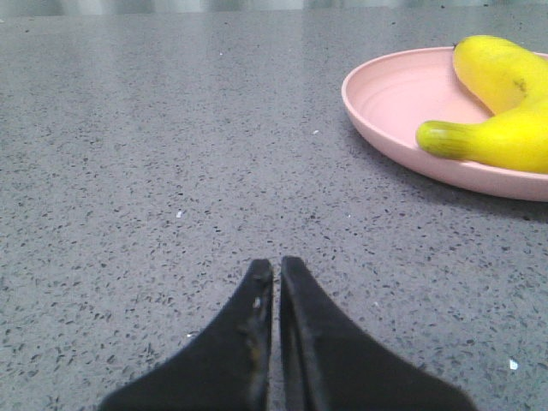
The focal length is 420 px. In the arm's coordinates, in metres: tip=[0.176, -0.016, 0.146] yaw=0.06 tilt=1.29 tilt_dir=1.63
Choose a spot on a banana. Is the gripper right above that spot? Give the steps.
Banana: pixel (506, 116)
Where the gripper would land: (267, 387)
Error right in the image ~ 0.113 m
Error up in the image ~ 0.115 m
Image right, in the arm's axes = (cos(yaw), sin(yaw)) = (cos(0.06), sin(0.06)) = (0.998, 0.060)
Image up, in the arm's axes = (-sin(yaw), cos(yaw)) = (-0.060, 0.998)
Move = error right * image right + error up * image up = 0.113 * (0.998, 0.060) + 0.115 * (-0.060, 0.998) = (0.106, 0.122) m
Goal = tip + move = (0.176, -0.016) + (0.106, 0.122) = (0.282, 0.106) m
Distance to move = sqrt(0.106**2 + 0.122**2) = 0.162 m
Lined up (within 0.02 m)? 0.162 >= 0.02, so no
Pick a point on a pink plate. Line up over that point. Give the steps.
Pink plate: pixel (394, 95)
Where the gripper would land: (267, 387)
Error right in the image ~ 0.093 m
Error up in the image ~ 0.231 m
Image right, in the arm's axes = (cos(yaw), sin(yaw)) = (cos(0.06), sin(0.06)) = (0.998, 0.060)
Image up, in the arm's axes = (-sin(yaw), cos(yaw)) = (-0.060, 0.998)
Move = error right * image right + error up * image up = 0.093 * (0.998, 0.060) + 0.231 * (-0.060, 0.998) = (0.079, 0.236) m
Goal = tip + move = (0.176, -0.016) + (0.079, 0.236) = (0.255, 0.220) m
Distance to move = sqrt(0.079**2 + 0.236**2) = 0.249 m
Already lined up (within 0.02 m)? 0.249 >= 0.02, so no
